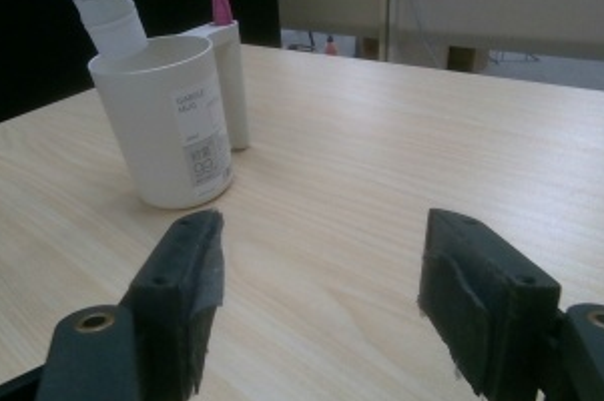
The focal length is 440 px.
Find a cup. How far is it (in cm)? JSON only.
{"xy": [157, 87], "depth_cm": 24.0}
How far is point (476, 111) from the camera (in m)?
0.376
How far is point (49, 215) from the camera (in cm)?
30.5
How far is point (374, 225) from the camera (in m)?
0.261
